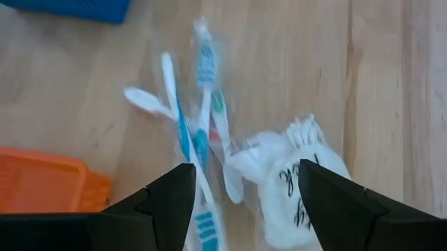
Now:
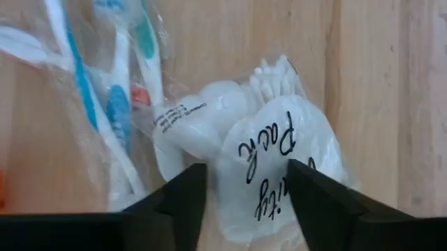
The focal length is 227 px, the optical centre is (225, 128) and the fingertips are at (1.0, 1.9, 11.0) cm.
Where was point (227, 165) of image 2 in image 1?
[272, 186]
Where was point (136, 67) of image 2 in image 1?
[211, 118]
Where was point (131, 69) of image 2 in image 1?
[210, 118]
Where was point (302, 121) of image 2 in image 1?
[324, 163]
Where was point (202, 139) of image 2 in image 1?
[254, 168]
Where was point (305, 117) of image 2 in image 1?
[328, 159]
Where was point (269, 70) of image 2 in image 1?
[300, 125]
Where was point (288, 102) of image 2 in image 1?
[314, 148]
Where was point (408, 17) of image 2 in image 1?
[410, 94]
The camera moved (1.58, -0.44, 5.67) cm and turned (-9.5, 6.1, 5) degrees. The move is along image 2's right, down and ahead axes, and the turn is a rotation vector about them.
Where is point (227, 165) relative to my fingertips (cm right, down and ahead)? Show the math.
Same point in image 1: (272, 186)
Lens distortion: small
With the camera's turn undone = (272, 186) rotated by (9.5, -6.1, -5) degrees = (249, 144)
Shift in x = 249 - 227 = 22 px
Pixels from centre = 249 - 225 = 24 px
Depth = (focal length * move right - pixels from centre * move ahead) / shift = (227 * 1.58 - 24 * 5.67) / 22 = (358.66 - 136.08) / 22 = 222.58 / 22 = 10.1 cm
Right of the camera = (x - centre x) * depth / focal length = (227 - 225) * 10.1 / 227 = 0.1 cm
Down from the camera = (y - centre y) * depth / focal length = (165 - 128) * 10.1 / 227 = 1.6 cm
Offset = (right, down, depth) - fingertips = (0.1, 1.6, 10.1) - (1.0, 1.9, 11.0) = (-0.9, -0.3, -0.9) cm
Between the fingers? yes
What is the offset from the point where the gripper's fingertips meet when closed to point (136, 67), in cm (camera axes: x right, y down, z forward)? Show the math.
Same point in image 1: (211, 118)
Lens distortion: small
With the camera's turn undone = (211, 118) rotated by (9.5, -6.1, -5) degrees = (183, 82)
Shift in x = 183 - 136 = 47 px
Pixels from centre = 183 - 225 = -42 px
Depth = (focal length * move right - pixels from centre * move ahead) / shift = (227 * 1.58 - (-42) * 5.67) / 47 = (358.66 - (-238.14)) / 47 = 596.8 / 47 = 12.7 cm
Right of the camera = (x - centre x) * depth / focal length = (136 - 225) * 12.7 / 227 = -5.0 cm
Down from the camera = (y - centre y) * depth / focal length = (67 - 128) * 12.7 / 227 = -3.4 cm
Offset = (right, down, depth) - fingertips = (-5.0, -3.4, 12.7) - (1.0, 1.9, 11.0) = (-6.0, -5.3, 1.7) cm
Between the fingers? no
